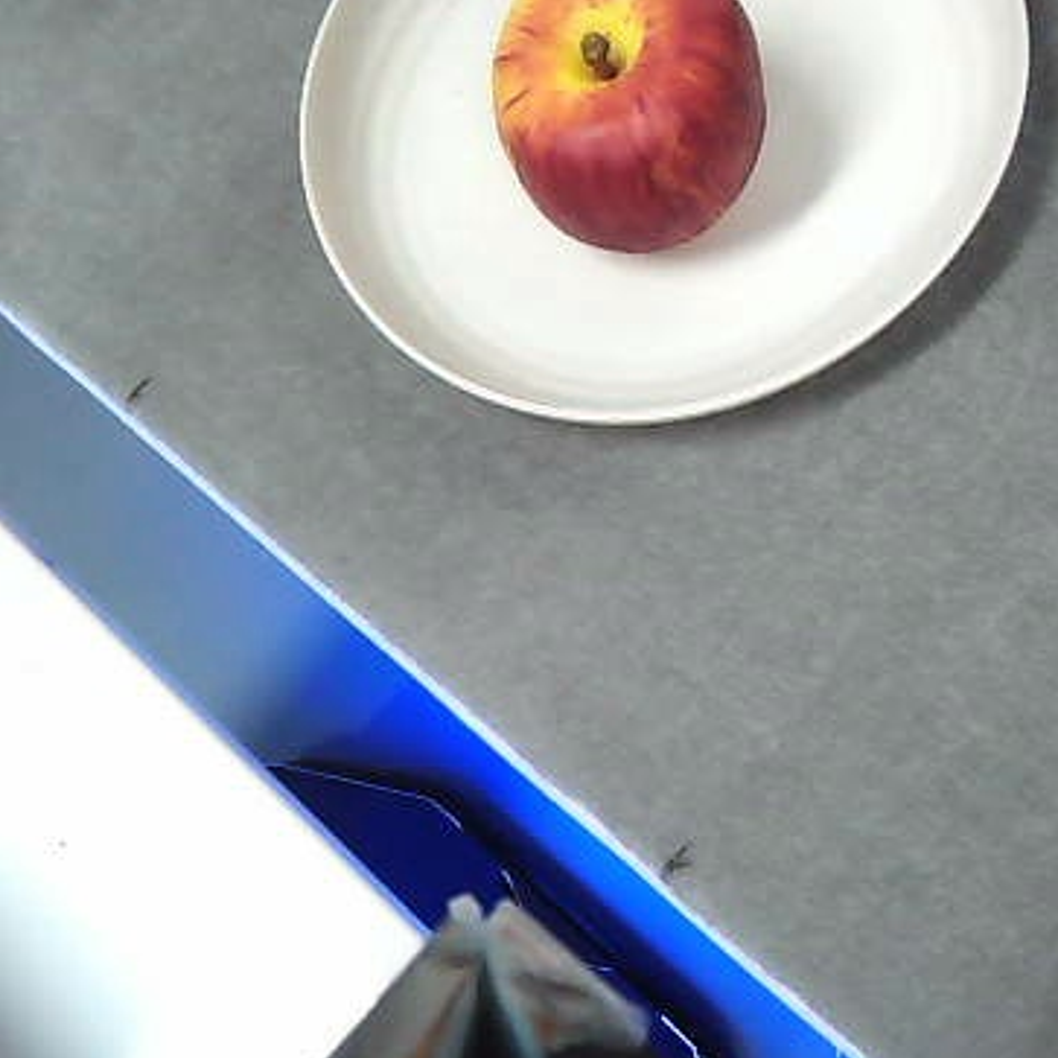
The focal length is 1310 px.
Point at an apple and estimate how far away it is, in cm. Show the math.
Location: (628, 112)
Endpoints: (496, 125), (765, 125)
Span in pixels = 765 − 496 = 269 px
Physical span ≈ 6.8 cm
Depth = focal length × physical span ÷ span in pixels = 1310 × 6.8 ÷ 269 = 33.1 cm
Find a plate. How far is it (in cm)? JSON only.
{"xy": [843, 260], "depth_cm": 36.1}
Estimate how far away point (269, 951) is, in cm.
35.8
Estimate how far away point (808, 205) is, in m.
0.37
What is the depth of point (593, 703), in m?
0.36
